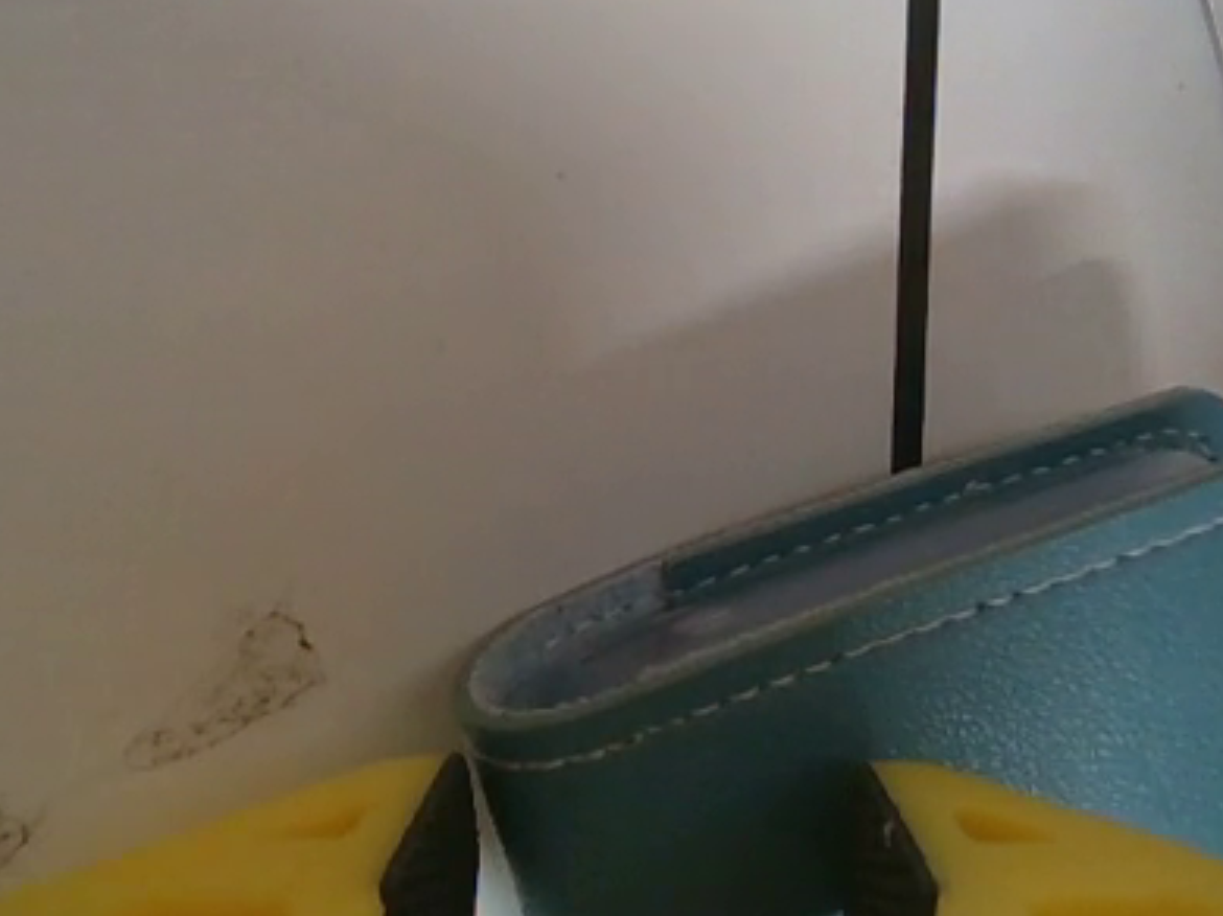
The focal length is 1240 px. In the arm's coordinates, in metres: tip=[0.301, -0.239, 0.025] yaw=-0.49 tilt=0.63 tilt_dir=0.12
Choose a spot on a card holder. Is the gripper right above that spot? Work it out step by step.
Card holder: at (1058, 704)
Spot straight below the gripper: (661, 816)
Gap right in the picture ≈ 0.029 m
Gap up in the picture ≈ 0.007 m
Picture right, in the arm's axes = (cos(yaw), sin(yaw)) = (cos(-0.49), sin(-0.49)) = (0.882, -0.471)
Picture up, in the arm's axes = (-sin(yaw), cos(yaw)) = (0.471, 0.882)
Move = gap right * picture right + gap up * picture up = 0.029 * (0.882, -0.471) + 0.007 * (0.471, 0.882) = (0.029, -0.007) m
New position = tip + move = (0.301, -0.239) + (0.029, -0.007) = (0.330, -0.246) m
Distance to move = sqrt(0.029^2 + (-0.007)^2) = 0.030 m
Lined up (within 0.02 m)? 0.030 >= 0.02, so no
